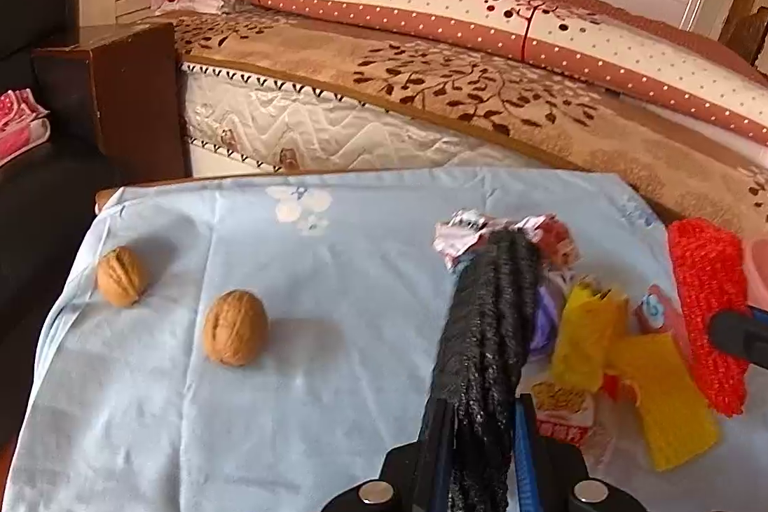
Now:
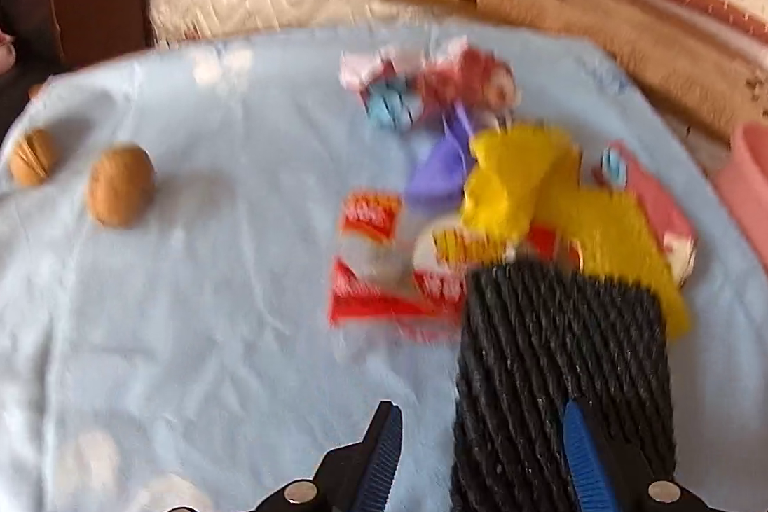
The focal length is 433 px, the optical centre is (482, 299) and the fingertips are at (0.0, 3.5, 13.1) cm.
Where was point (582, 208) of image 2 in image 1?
[636, 355]
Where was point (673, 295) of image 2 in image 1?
[705, 416]
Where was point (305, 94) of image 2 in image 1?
[386, 243]
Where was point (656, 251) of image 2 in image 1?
[693, 383]
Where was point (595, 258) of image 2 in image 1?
[648, 395]
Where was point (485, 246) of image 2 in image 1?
[570, 395]
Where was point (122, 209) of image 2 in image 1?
[243, 352]
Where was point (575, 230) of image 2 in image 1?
[633, 374]
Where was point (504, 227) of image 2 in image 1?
[586, 382]
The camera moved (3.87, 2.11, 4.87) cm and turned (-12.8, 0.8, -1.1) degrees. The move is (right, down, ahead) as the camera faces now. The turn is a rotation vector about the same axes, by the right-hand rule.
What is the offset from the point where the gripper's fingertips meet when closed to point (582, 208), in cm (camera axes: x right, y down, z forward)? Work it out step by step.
In image 1: (636, 355)
Lens distortion: too large to triangulate
Estimated depth ≈ 18.7 cm
Right of the camera ≈ 4.5 cm
Down from the camera ≈ -4.1 cm
Offset = (right, down, depth) - fingertips = (4.5, -4.1, 18.7) - (0.0, 3.5, 13.1) = (4.5, -7.6, 5.6) cm
If I closed now, would that point be between the fingertips? no
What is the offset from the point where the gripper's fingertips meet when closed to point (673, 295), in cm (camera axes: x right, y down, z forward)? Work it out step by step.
In image 1: (705, 416)
Lens distortion: too large to triangulate
Estimated depth ≈ 19.3 cm
Right of the camera ≈ 9.1 cm
Down from the camera ≈ -0.2 cm
Offset = (right, down, depth) - fingertips = (9.1, -0.2, 19.3) - (0.0, 3.5, 13.1) = (9.1, -3.7, 6.2) cm
If I closed now, would that point be between the fingertips? no
